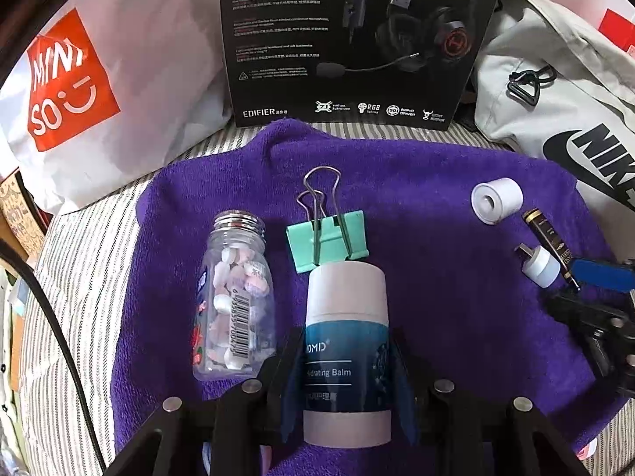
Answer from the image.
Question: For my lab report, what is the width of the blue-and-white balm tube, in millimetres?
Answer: 31

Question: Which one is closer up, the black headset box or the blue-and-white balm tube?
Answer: blue-and-white balm tube

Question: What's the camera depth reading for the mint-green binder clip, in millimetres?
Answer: 140

